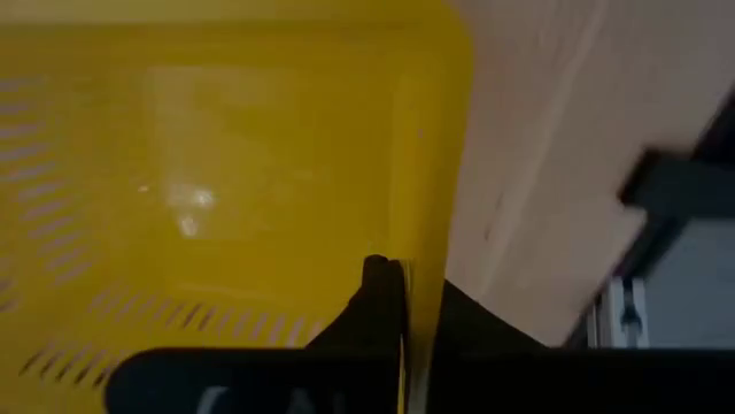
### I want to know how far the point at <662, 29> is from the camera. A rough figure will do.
Approximately 0.12 meters

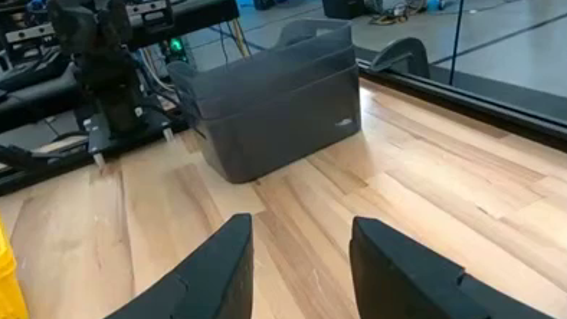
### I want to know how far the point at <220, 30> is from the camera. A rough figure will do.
Approximately 1.11 meters

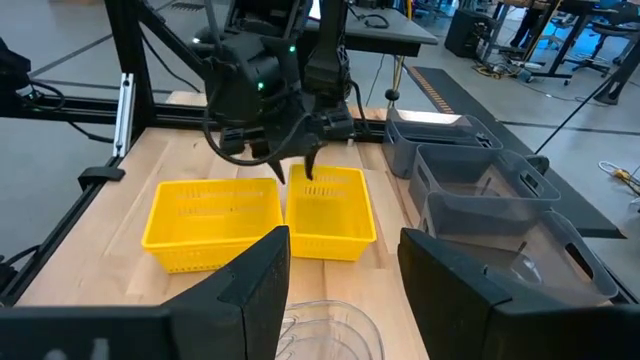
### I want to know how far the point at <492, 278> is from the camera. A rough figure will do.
Approximately 0.07 meters

